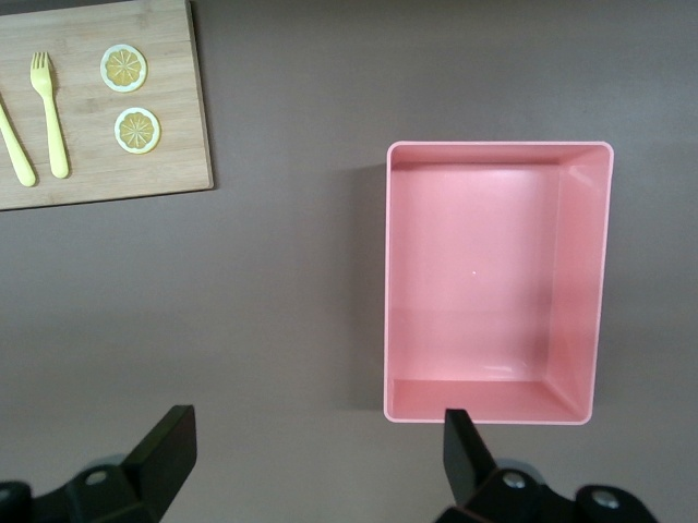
Operator: The spot at column 512, row 263 is how far from the camera? In cm, please. Just the number.
Robot: 56.0
Operator: how far the spot at column 194, row 378 from the spot at column 378, row 481
In cm, please. Just the number.
Robot: 30.4
Operator: Guess how far the spot at column 378, row 481 is from the lens. In cm, please. Just the number.
Robot: 60.8
Operator: How far off is the spot at column 277, row 314 from whoever took this picture? In cm, please. Just the number.
Robot: 58.3
Operator: What's the camera depth reading for the spot at column 632, row 332? In cm, please. Just the number.
Robot: 56.4
